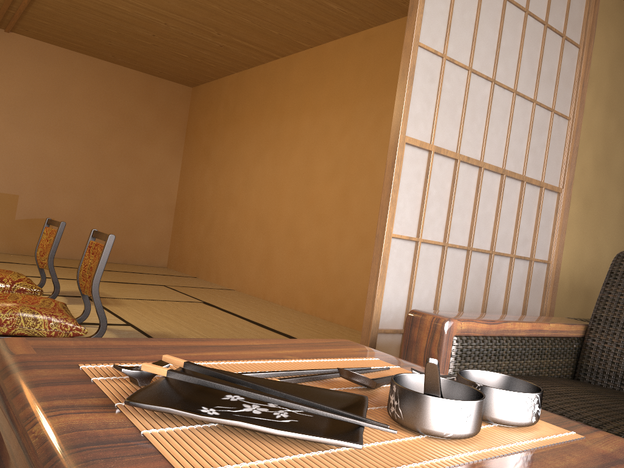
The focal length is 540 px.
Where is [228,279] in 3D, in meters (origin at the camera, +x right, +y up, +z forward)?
(-0.94, -0.39, 6.04)

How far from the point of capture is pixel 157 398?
0.43m

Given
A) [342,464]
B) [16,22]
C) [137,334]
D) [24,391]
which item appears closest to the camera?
[342,464]

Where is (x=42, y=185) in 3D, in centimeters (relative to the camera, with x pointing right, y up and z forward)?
(-320, 70, 642)

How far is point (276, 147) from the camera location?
553 centimetres

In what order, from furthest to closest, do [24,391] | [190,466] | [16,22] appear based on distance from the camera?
[16,22] → [24,391] → [190,466]

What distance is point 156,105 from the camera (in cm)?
715

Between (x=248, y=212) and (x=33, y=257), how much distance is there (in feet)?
8.63

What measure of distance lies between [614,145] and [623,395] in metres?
1.68

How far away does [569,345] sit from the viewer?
150 cm

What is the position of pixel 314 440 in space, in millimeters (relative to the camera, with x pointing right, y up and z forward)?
(1, -137, 380)

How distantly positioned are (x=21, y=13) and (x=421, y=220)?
5377 millimetres

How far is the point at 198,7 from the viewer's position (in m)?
4.65

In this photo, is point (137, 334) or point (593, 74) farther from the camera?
point (137, 334)

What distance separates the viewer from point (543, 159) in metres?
4.07

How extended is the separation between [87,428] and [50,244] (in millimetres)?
3680

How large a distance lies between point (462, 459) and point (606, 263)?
8.32 ft

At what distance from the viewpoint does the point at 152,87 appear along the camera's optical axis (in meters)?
7.09

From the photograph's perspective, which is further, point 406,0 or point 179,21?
point 179,21

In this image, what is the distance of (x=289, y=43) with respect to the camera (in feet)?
17.1

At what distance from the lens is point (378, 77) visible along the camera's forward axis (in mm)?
4416

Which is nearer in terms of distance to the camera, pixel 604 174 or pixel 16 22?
pixel 604 174

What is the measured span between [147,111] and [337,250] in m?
3.89
